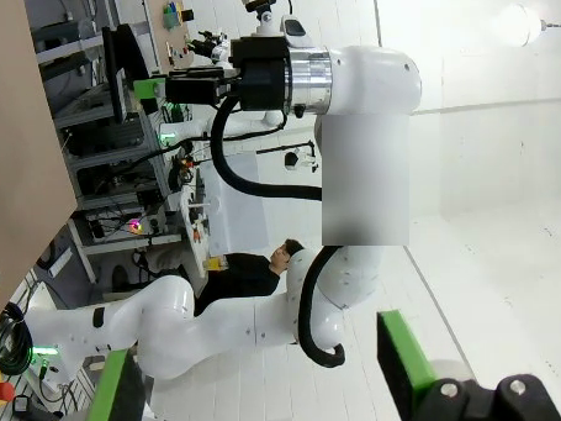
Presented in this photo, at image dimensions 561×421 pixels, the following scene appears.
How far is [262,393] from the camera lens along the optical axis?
2745mm

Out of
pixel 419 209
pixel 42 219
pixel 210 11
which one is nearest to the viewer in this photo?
pixel 42 219

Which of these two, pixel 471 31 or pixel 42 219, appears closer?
pixel 42 219

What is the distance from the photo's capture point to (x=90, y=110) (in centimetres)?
227.4

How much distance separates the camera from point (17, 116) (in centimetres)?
75.7

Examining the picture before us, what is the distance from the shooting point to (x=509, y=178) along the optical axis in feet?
13.05

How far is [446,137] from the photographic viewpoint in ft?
12.57

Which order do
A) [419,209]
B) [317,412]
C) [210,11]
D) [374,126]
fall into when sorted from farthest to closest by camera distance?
[419,209]
[210,11]
[317,412]
[374,126]

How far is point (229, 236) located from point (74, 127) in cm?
118.6

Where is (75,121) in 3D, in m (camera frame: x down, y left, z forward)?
(-0.494, 1.115, 2.243)

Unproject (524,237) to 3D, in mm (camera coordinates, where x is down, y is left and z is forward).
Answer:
(233, -2173, 3570)

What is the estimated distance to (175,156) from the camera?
2.49 metres

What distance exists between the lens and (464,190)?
13.268 feet

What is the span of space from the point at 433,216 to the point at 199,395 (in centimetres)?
270.1

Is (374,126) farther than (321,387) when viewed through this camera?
No

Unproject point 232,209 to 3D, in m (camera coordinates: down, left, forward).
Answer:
(-0.006, 0.243, 2.264)

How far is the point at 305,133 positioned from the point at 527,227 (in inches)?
86.73

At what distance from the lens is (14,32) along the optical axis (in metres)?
0.75

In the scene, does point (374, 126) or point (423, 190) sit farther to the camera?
point (423, 190)

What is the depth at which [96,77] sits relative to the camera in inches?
119.21

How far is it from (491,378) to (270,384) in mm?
1429

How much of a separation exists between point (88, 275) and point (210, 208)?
939 millimetres

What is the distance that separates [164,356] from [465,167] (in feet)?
12.27
